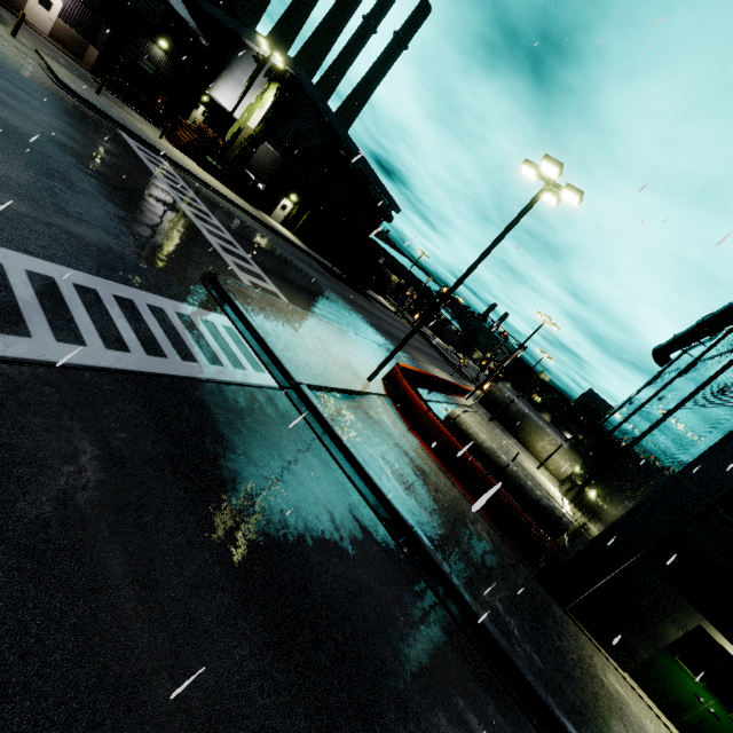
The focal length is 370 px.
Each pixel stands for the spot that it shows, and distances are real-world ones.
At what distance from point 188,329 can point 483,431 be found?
36.0 feet

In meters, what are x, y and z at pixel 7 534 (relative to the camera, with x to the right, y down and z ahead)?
(-3.27, 1.53, 3.33)

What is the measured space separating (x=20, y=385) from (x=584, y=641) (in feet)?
46.2

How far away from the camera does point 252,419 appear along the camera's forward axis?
7.50 meters

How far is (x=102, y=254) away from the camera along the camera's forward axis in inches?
330

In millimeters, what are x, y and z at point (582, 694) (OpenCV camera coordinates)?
(5067, 7701, 8602)

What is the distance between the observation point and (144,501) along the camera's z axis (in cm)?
451

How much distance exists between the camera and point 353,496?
313 inches

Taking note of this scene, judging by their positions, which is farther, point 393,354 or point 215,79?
point 215,79

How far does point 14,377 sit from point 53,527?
2155 mm

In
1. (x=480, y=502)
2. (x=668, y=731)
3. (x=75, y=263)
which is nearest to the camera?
(x=480, y=502)

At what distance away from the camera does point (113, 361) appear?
6000 mm

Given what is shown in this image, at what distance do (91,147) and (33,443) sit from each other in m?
15.2

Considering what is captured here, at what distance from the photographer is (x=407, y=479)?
1110 cm

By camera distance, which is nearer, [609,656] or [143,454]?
[143,454]

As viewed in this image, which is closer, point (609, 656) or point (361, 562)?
point (361, 562)

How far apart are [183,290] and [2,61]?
1469cm

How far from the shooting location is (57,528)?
12.0ft

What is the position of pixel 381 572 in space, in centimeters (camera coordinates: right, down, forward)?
(28, 373, 664)

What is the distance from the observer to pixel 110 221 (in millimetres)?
10086

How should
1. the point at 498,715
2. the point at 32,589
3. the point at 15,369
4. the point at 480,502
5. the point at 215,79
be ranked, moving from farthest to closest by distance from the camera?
the point at 215,79 > the point at 498,715 > the point at 15,369 > the point at 32,589 > the point at 480,502

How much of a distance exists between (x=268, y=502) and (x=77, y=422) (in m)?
2.89

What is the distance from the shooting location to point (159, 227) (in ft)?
41.1
